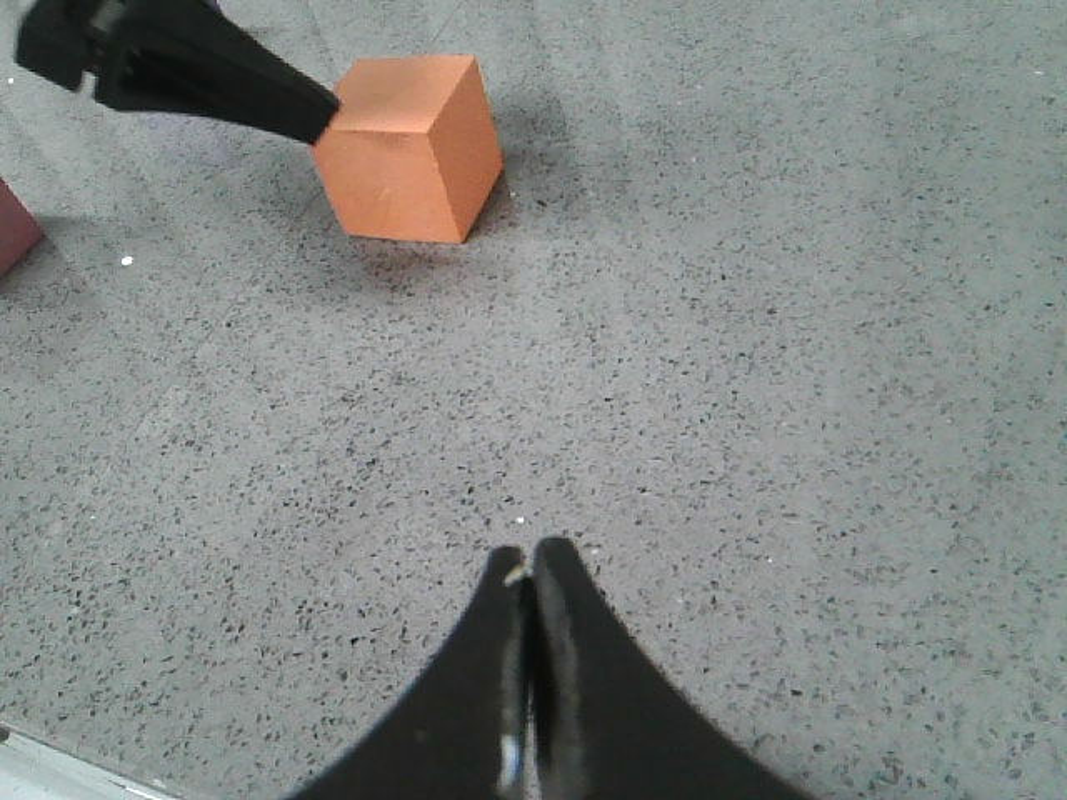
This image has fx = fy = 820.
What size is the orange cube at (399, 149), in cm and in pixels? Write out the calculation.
Actual size ≈ 8.9 cm
Endpoints: (314, 149), (499, 149)
Size in pixels = 499 − 314 = 185 px
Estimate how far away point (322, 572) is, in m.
0.28
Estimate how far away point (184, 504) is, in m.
0.31
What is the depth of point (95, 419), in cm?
34.7
